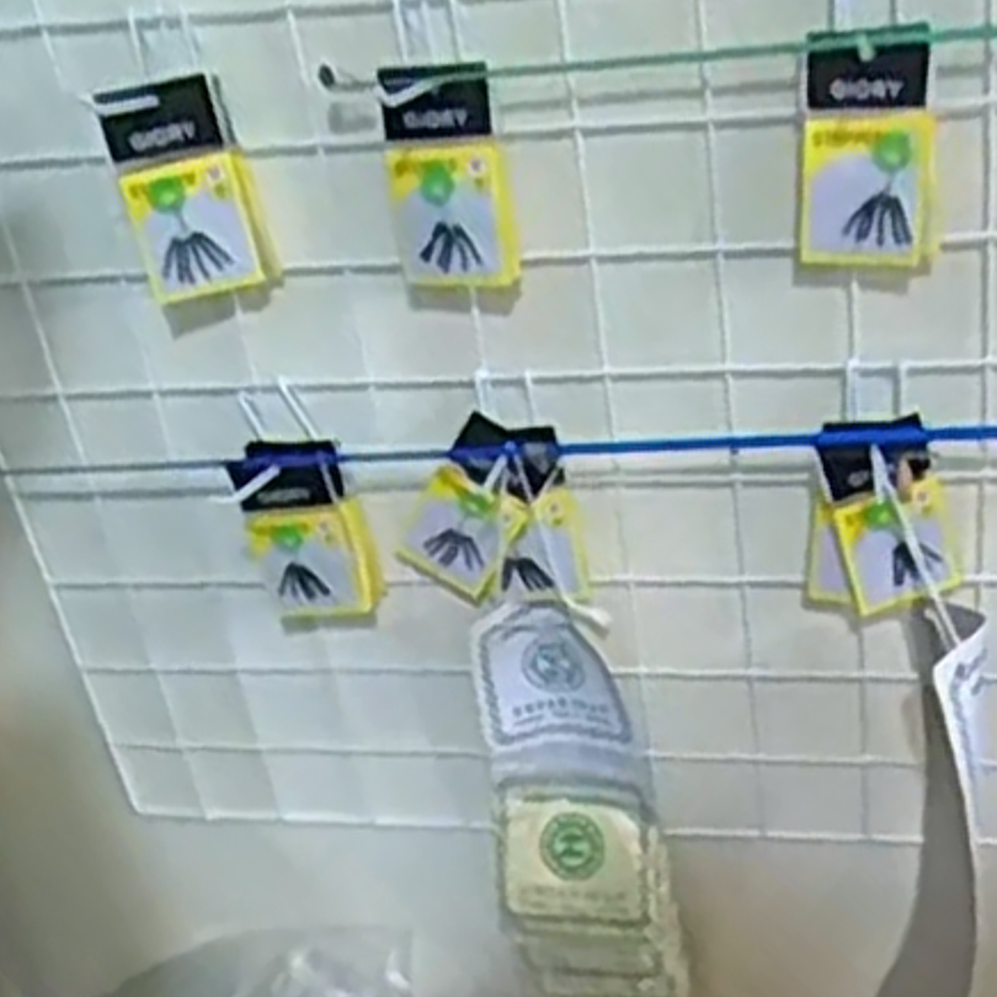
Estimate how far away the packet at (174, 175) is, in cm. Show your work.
Edge pixels: (153, 81), (221, 296)
Real span: about 10.2 cm
Apparent span = sqrt((221 - 153)^2 + (296 - 81)^2) = 225 px
Focal length: about 1570 px
Distance from the camera = focal length * real span / apparent span = 1570 * 10.2 / 225 = 71.2 cm
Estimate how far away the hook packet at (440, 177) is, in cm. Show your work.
Edge pixels: (428, 66), (465, 289)
Real span: about 9.9 cm
Apparent span = sqrt((465 - 428)^2 + (289 - 66)^2) = 226 px
Distance from the camera = focal length * real span / apparent span = 1570 * 9.9 / 226 = 68.8 cm
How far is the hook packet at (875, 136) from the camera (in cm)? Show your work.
Edge pixels: (867, 45), (867, 269)
Real span: about 9.3 cm
Apparent span = 269 - 45 = 224 px
Distance from the camera = focal length * real span / apparent span = 1570 * 9.3 / 224 = 65.2 cm
